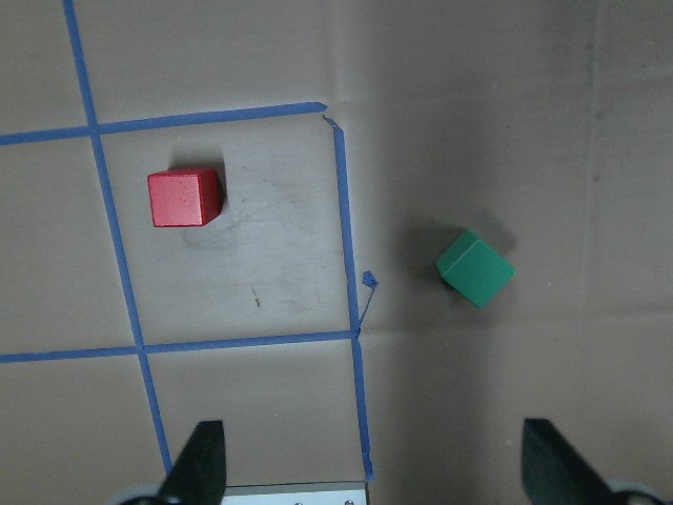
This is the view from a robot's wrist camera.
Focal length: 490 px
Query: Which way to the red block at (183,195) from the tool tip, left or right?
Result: left
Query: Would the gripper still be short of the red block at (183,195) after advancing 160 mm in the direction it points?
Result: yes
